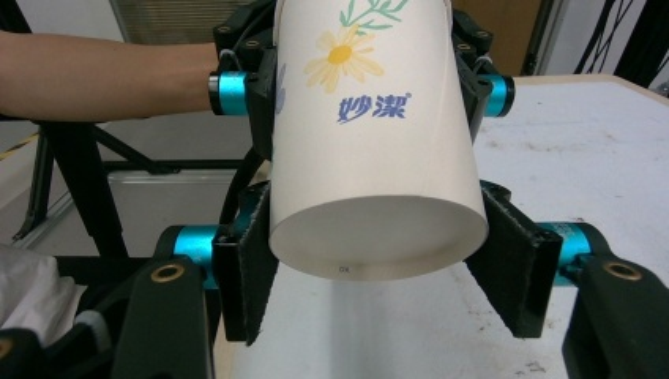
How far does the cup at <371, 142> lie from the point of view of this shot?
65 millimetres.
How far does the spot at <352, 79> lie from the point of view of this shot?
69 millimetres.
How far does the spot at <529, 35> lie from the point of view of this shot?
1785 millimetres.
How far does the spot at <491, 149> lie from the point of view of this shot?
369 millimetres.
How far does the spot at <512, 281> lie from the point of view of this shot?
76 millimetres.
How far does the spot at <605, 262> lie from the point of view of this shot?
65 millimetres.
